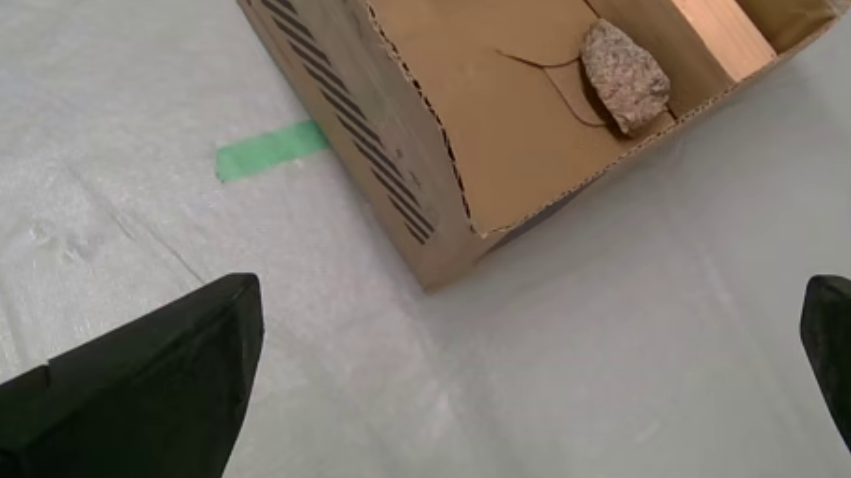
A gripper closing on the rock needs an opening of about 3.9 cm.
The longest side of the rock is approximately 6.6 cm.
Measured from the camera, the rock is 43.0 cm away.
